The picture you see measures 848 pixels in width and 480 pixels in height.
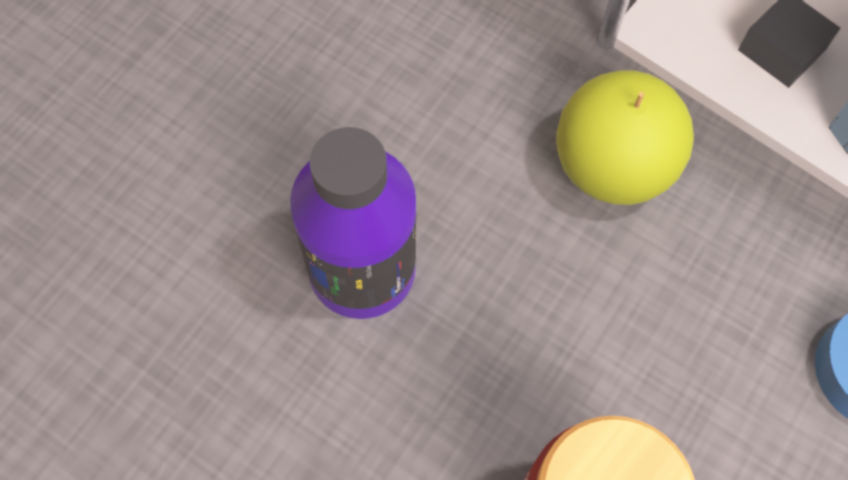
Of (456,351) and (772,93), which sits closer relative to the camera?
(456,351)

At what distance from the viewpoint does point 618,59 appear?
0.54 m

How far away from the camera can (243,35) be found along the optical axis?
0.54 meters

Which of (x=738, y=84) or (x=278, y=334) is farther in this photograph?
(x=738, y=84)

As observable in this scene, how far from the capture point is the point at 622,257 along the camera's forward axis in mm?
492

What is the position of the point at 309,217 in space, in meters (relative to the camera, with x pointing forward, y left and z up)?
(0.402, 0.047, 0.009)

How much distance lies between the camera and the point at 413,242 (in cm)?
43.9

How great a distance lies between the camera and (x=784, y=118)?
20.27 inches

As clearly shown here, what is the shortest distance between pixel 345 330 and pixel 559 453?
0.15 m

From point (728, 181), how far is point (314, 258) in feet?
0.74

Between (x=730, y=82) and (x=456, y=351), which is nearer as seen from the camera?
(x=456, y=351)

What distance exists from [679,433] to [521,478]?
0.254 ft

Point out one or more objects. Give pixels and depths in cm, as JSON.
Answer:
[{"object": "bottle", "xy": [356, 224], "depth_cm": 39.5}]

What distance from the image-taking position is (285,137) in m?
0.52

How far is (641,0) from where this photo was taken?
1.784 feet

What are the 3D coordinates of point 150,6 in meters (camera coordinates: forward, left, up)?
(0.549, 0.153, 0.130)

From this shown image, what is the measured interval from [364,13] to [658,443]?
30.0 centimetres

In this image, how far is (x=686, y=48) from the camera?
53.2cm
